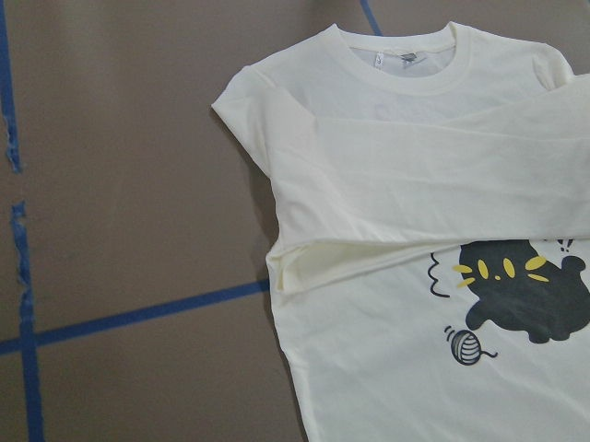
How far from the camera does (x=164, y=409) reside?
307 mm

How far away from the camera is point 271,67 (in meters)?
0.457

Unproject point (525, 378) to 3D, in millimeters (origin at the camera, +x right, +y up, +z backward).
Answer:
(204, -137, -379)

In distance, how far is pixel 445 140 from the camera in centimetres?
46.9

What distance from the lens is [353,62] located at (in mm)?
487

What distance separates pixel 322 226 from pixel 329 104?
15.0 centimetres

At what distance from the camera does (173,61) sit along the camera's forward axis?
43.4 centimetres

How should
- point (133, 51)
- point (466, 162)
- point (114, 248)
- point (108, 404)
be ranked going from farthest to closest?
point (466, 162) → point (133, 51) → point (114, 248) → point (108, 404)

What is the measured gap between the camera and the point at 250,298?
1.163 feet

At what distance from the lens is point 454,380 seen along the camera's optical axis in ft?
1.191

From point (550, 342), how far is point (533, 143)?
231 millimetres

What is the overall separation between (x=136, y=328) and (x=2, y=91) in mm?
247

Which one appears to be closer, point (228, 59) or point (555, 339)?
point (555, 339)

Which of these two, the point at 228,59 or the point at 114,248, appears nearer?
the point at 114,248

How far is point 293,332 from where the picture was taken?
34.8 cm

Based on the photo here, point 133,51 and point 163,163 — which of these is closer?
point 163,163

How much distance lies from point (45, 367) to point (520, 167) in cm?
49.1

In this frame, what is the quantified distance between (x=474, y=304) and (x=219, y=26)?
388 mm

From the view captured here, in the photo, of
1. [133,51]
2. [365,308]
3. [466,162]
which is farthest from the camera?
[466,162]

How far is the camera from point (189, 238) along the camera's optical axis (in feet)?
1.192

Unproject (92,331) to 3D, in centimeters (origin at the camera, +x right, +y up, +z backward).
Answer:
(-15.0, -8.0, -31.8)

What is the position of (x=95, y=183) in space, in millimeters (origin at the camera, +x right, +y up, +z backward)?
(-170, 34, -364)

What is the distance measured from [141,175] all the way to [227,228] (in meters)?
0.089
